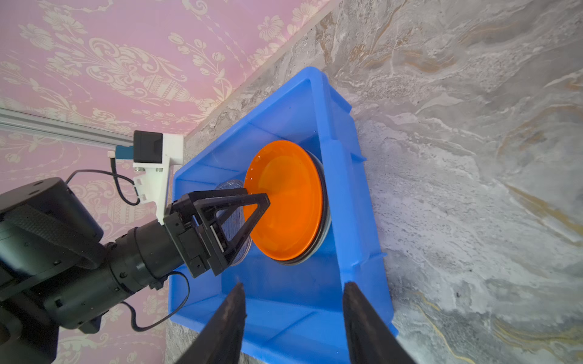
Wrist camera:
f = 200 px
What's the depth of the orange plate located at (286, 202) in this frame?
~279 millimetres.

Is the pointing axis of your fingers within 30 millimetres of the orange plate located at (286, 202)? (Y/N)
N.

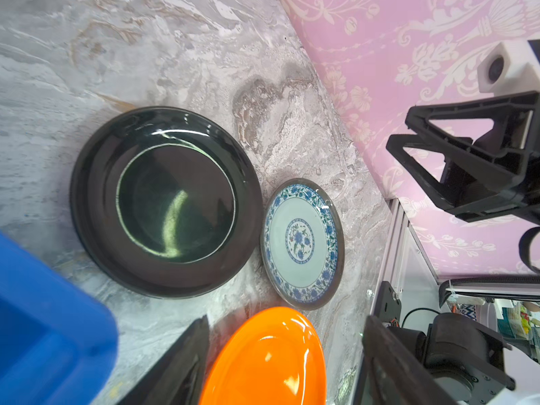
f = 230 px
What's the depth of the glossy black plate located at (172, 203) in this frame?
~196 millimetres.

